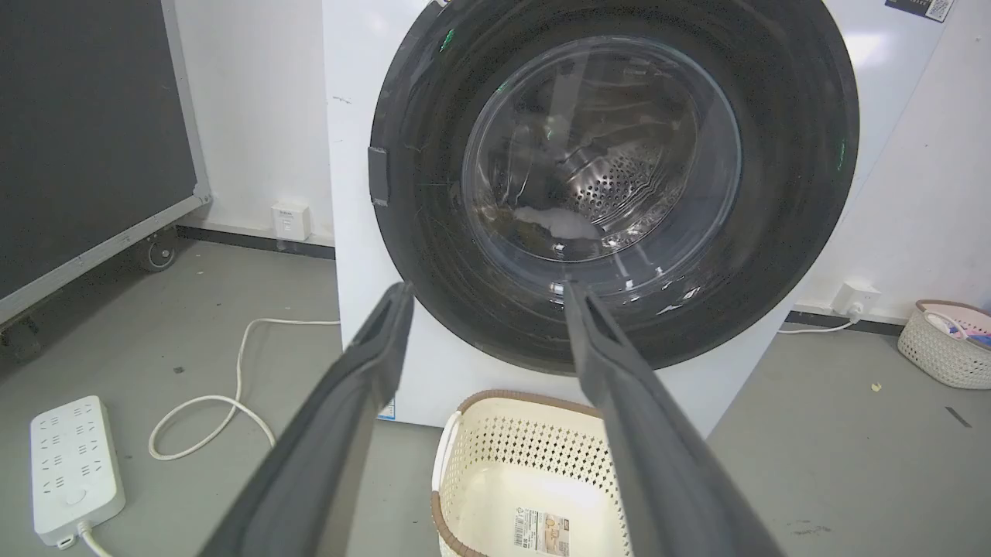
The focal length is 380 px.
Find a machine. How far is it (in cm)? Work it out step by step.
Location: (624, 145)
Endpoints: (334, 218), (841, 218)
Size in the image = 841 - 334 = 507 px
True size ≈ 55.9 cm
Depth = focal length * true size / size in the image = 380 * 55.9 / 507 = 41.9 cm
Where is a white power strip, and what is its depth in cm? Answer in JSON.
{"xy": [77, 490], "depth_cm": 49.3}
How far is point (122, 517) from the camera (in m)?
0.500
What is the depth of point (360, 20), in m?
0.364
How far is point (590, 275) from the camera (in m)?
0.504
